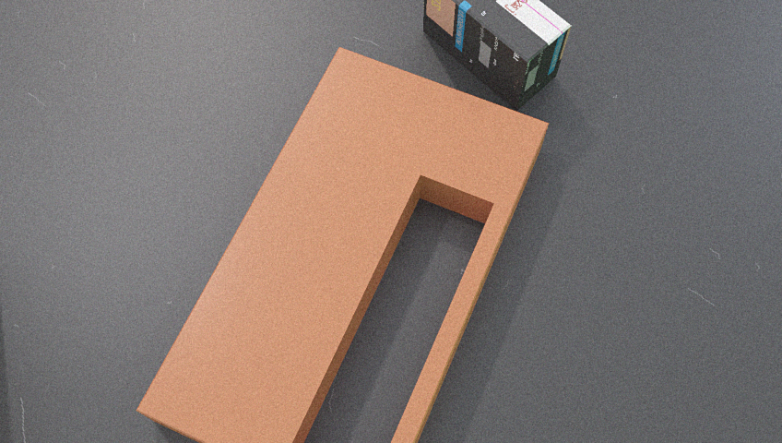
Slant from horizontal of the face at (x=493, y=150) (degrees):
0°
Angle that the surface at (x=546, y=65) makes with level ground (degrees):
90°
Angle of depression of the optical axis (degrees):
67°
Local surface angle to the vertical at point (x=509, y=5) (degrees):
90°
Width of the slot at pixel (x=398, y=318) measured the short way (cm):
3.1 cm
